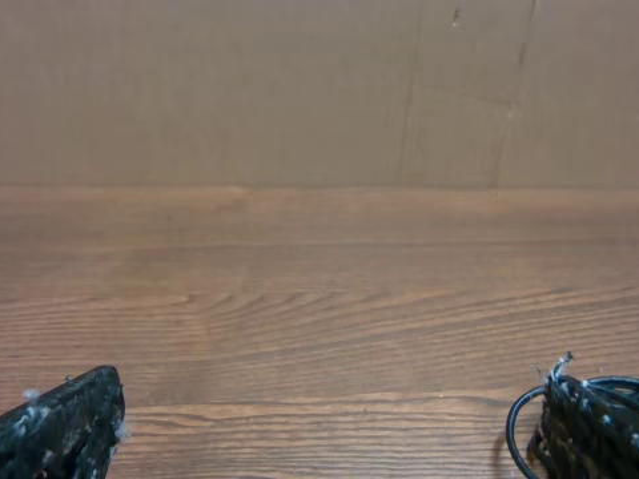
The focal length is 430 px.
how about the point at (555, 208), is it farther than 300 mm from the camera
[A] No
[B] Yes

B

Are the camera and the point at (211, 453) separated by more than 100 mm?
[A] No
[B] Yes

B

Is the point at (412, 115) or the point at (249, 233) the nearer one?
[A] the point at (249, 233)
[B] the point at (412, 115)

A

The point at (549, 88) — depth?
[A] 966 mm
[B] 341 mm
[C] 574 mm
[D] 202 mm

C

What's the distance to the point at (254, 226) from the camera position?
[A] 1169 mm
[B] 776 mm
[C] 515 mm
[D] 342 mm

C

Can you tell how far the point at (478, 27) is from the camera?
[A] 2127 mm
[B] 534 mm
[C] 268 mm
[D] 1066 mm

B

